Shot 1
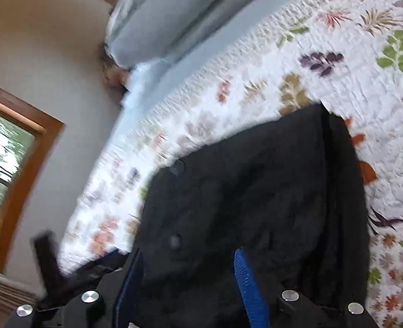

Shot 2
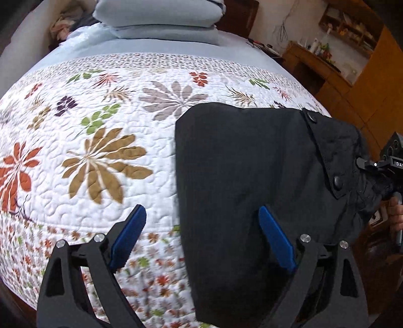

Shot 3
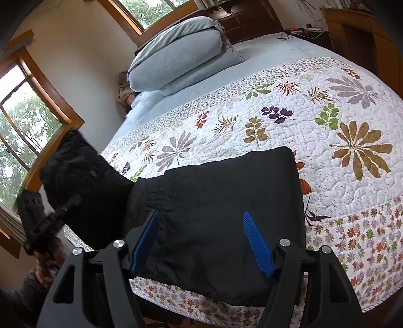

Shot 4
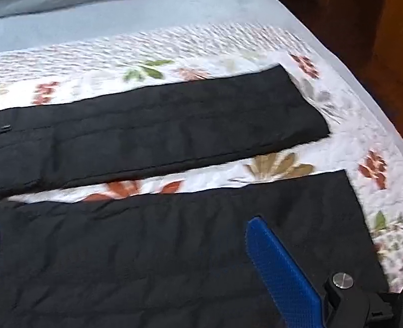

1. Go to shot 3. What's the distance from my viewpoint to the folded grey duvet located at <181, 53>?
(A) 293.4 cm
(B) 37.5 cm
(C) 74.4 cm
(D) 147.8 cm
(C) 74.4 cm
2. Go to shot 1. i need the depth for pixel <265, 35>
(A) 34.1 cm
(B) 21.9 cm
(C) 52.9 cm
(C) 52.9 cm
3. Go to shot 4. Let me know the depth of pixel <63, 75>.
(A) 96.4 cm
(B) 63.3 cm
(B) 63.3 cm
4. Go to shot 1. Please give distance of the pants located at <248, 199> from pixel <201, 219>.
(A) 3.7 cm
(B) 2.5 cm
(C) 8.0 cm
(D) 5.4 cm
(D) 5.4 cm
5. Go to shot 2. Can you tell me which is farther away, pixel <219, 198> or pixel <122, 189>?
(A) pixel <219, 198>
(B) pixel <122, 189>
(B) pixel <122, 189>
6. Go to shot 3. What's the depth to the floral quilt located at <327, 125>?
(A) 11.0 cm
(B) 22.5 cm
(B) 22.5 cm
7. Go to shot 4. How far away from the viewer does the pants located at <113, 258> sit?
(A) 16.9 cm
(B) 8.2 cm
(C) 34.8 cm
(C) 34.8 cm
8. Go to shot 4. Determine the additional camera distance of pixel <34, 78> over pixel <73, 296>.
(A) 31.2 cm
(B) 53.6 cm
(A) 31.2 cm
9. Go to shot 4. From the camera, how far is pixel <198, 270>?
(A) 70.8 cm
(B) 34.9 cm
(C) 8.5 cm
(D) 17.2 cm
(B) 34.9 cm
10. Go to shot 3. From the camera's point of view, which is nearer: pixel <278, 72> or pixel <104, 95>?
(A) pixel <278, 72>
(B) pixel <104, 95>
(A) pixel <278, 72>
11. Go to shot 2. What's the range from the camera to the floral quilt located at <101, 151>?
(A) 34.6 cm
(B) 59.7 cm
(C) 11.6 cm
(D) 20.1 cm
(D) 20.1 cm
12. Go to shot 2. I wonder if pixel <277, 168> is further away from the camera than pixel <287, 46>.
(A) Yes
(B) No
(B) No
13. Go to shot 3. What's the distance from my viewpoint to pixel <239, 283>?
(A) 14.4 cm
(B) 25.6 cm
(A) 14.4 cm
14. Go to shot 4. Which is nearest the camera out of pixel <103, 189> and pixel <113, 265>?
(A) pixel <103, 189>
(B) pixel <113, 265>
(B) pixel <113, 265>
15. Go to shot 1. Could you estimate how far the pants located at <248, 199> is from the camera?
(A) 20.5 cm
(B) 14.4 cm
(A) 20.5 cm
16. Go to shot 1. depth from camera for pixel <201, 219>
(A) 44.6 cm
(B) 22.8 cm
(B) 22.8 cm
